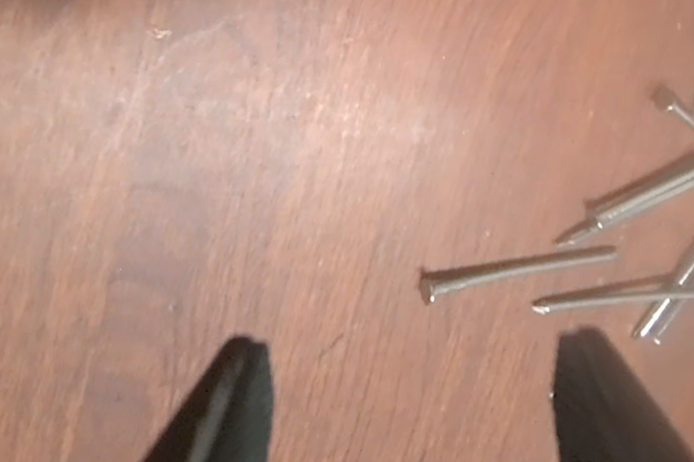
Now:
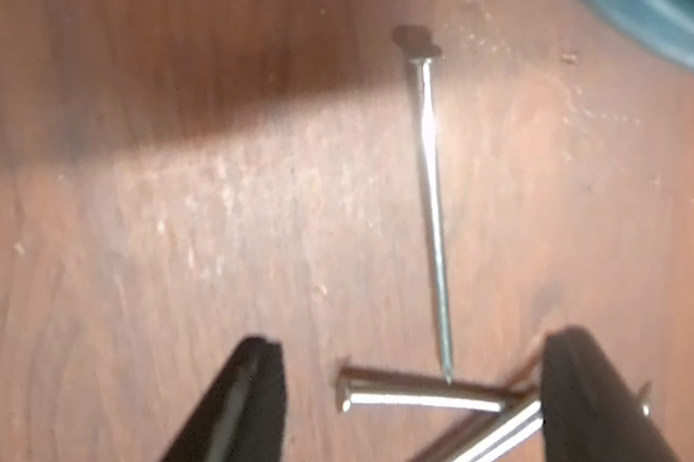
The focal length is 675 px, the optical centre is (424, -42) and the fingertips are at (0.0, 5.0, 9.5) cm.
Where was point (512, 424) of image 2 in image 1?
out of view
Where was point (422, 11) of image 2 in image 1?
out of view
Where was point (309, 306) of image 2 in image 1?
[668, 33]
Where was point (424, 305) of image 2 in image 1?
out of view
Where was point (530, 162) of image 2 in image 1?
out of view
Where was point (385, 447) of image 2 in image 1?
[653, 154]
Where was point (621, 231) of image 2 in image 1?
out of view
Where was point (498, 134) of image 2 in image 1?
out of view
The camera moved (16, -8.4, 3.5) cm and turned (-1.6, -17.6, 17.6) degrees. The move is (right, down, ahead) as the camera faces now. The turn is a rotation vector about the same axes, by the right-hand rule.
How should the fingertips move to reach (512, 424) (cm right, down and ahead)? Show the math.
Same point in image 1: out of view, so can't triangulate
Estimated depth: about 15.9 cm
Right of the camera: about 2.1 cm
Down from the camera: about 10.3 cm
From the fingertips = (right, down, depth) - fingertips = (2.1, 10.3, 15.9) - (0.0, 5.0, 9.5) = (2.1, 5.3, 6.4) cm
Is that point where the fingertips would close? no
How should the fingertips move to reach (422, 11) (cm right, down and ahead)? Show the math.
Same point in image 1: out of view, so can't triangulate
Estimated depth: about 13.1 cm
Right of the camera = (x - centre x) * depth / focal length = (422 - 424) * 13.1 / 675 = 0.0 cm
Down from the camera = (y - centre y) * depth / focal length = (11 - (-42)) * 13.1 / 675 = 1.0 cm
From the fingertips = (right, down, depth) - fingertips = (0.0, 1.0, 13.1) - (0.0, 5.0, 9.5) = (0.0, -4.0, 3.6) cm
Is that point where the fingertips would close? no
